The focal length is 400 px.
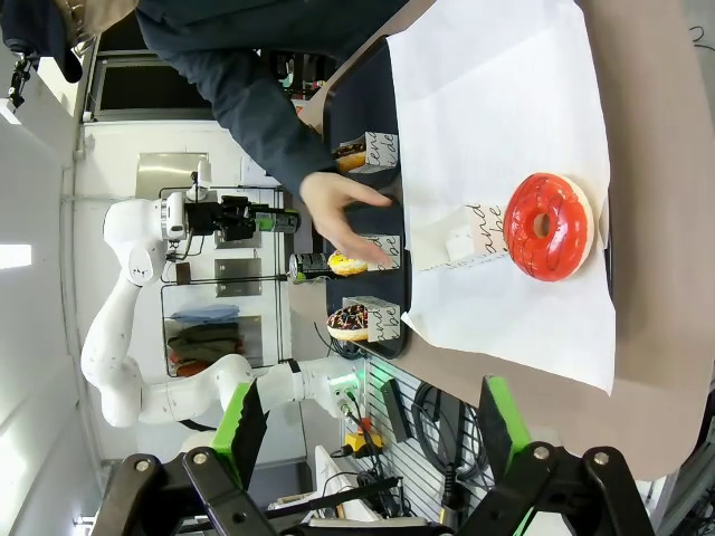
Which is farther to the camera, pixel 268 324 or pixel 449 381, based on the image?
pixel 268 324

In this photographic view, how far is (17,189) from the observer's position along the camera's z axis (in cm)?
234.6

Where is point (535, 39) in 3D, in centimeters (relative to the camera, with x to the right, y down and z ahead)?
(16.9, -22.5, 31.3)

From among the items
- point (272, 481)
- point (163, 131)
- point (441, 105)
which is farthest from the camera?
point (272, 481)

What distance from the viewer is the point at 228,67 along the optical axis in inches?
24.57

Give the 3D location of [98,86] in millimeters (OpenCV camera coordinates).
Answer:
(-2767, -2021, 3350)

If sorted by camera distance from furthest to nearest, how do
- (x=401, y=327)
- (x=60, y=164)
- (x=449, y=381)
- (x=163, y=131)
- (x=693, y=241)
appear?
(x=163, y=131) → (x=60, y=164) → (x=401, y=327) → (x=449, y=381) → (x=693, y=241)

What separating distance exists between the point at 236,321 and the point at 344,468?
3.394 metres

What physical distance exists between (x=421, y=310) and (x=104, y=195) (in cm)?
415.3

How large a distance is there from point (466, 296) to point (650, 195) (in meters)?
0.236

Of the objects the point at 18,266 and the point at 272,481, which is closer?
the point at 18,266

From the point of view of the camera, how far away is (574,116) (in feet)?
0.949

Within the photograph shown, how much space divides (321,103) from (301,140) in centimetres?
38.8

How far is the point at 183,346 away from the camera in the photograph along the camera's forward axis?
4.037 metres

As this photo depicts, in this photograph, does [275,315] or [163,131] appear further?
[275,315]

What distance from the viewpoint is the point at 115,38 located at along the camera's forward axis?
3276mm

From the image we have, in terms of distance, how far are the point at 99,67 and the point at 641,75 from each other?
15.729ft

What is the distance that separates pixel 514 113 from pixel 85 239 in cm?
432.5

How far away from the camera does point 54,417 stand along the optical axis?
109.26 inches

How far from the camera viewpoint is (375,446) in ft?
3.382

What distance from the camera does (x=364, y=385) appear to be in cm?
110.0

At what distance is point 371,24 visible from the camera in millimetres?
660

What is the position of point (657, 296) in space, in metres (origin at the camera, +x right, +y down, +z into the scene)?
(0.233, 0.016, 0.254)
